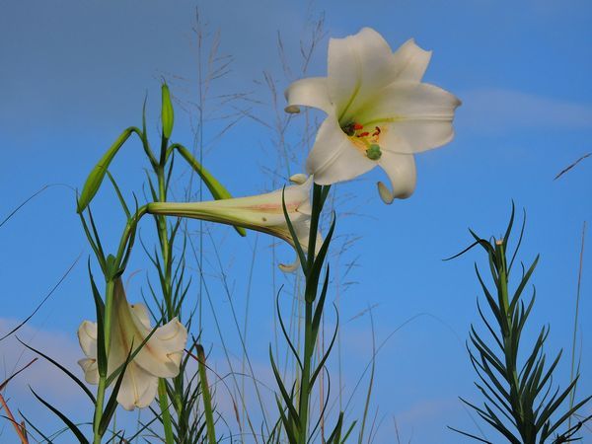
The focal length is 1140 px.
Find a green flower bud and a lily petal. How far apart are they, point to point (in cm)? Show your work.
Green flower bud: pixel (167, 111), depth: about 99.0 cm
Lily petal: pixel (413, 114), depth: about 69.1 cm
Offset across the image: about 18.7 cm
Depth offset = 99.0 - 69.1 = 29.9 cm
Total distance = sqrt(offset across the image^2 + depth offset^2) = sqrt(18.7^2 + 29.9^2) = 35.3 cm
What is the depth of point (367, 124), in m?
0.699
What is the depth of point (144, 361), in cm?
82.3
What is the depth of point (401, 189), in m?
0.663
